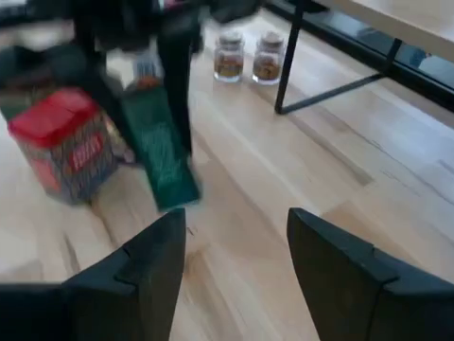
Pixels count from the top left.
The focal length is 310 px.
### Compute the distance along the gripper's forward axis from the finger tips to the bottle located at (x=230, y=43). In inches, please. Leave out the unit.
13.3

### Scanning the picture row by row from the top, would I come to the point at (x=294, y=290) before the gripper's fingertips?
no

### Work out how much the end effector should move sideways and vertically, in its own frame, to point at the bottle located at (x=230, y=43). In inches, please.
right 0.5 / up 2.6

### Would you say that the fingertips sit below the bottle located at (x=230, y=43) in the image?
yes

